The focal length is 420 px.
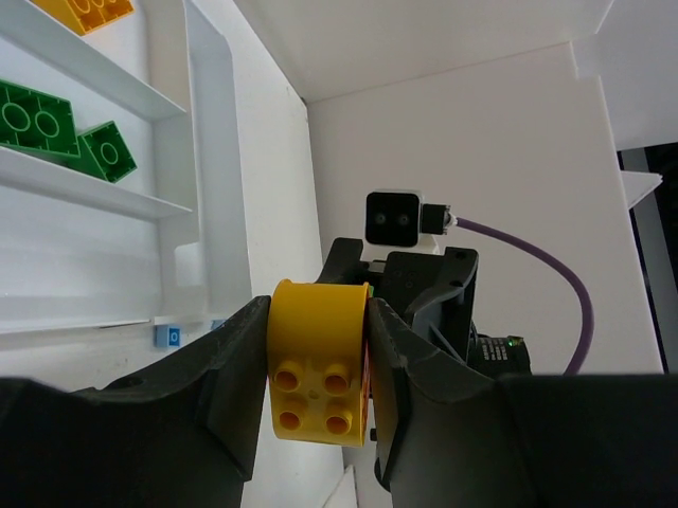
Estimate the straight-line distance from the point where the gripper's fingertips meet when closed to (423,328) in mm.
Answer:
66

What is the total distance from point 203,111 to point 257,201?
0.15 m

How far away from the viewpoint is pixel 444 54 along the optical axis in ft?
2.46

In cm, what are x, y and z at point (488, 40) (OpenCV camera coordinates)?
(26.0, -38.6, 72.2)

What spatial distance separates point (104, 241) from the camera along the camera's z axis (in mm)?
263

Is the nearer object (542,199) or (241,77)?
(241,77)

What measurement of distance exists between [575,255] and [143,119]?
0.69 m

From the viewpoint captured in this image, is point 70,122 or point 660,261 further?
point 660,261

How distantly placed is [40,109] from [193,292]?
14.6 centimetres

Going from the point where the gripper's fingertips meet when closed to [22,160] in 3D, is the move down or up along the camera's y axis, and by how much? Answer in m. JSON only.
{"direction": "up", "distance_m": 0.062}

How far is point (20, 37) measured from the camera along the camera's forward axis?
0.22m

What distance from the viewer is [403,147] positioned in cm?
80.5

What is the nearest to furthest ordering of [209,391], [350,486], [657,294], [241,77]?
[209,391]
[241,77]
[350,486]
[657,294]

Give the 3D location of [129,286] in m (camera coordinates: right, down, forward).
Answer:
(-0.144, 0.018, 0.280)

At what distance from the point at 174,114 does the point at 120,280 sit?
0.445ft

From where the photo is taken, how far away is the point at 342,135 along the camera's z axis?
839 millimetres

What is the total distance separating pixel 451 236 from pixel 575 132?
28.4 centimetres

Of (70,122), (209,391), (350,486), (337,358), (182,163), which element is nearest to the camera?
(209,391)

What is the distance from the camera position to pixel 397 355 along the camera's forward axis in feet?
0.30

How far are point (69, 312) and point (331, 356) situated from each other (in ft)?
0.59

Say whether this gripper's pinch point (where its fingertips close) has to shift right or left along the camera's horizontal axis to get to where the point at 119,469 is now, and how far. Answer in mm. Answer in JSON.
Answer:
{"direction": "left", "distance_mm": 20}

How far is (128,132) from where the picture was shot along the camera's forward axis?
0.979 feet

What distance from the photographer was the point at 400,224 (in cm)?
31.3

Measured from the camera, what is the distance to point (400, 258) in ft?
0.93

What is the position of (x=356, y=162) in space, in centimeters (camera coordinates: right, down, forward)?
(3.1, -19.4, 82.5)

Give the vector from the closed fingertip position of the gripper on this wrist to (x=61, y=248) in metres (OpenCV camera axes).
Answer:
(-0.153, -0.023, 0.084)

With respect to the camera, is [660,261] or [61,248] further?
[660,261]
